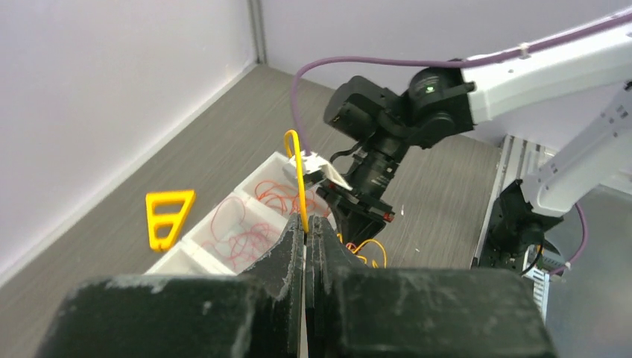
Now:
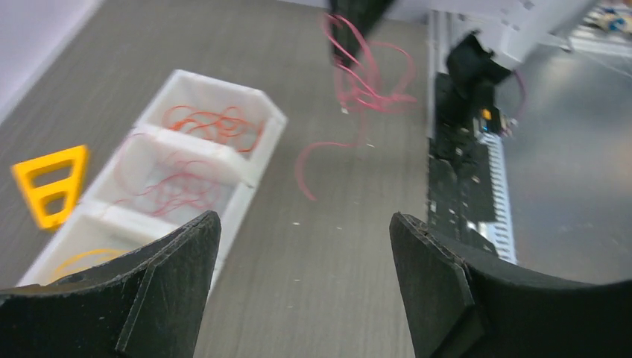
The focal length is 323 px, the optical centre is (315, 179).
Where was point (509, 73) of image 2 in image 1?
[558, 219]
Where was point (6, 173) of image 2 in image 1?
[140, 198]
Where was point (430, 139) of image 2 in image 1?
[475, 259]
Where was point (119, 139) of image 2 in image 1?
[219, 192]
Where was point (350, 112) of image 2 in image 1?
[406, 214]
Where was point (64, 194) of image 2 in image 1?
[171, 225]
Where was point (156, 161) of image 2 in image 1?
[239, 219]
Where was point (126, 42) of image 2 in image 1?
[245, 116]
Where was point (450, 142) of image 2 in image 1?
[494, 268]
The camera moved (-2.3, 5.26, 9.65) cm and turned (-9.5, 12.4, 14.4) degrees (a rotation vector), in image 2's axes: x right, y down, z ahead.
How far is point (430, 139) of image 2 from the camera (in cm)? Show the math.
Same point in image 1: (475, 259)
Lens distortion: small
Without the rotation = (475, 259) rotated by (9.5, -12.4, -14.4) degrees = (401, 171)
Shift in y = 171 - 139 = 32 px
Pixels from centre = 171 - 179 = -8 px
Depth = (focal length · move down - pixels from centre · move ahead) / shift = (323 · 5.26 - (-8) · 9.65) / 32 = (1698.98 - (-77.2)) / 32 = 1776.18 / 32 = 55.5 cm
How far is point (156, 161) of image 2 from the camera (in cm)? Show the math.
Same point in image 1: (239, 219)
Lens distortion: small
Without the rotation = (239, 219) rotated by (9.5, -12.4, -14.4) degrees = (169, 194)
Shift in y = 194 - 161 = 33 px
Pixels from centre = 194 - 179 = 15 px
Depth = (focal length · move down - pixels from centre · move ahead) / shift = (323 · 5.26 - 15 · 9.65) / 33 = (1698.98 - 144.75) / 33 = 1554.23 / 33 = 47.1 cm
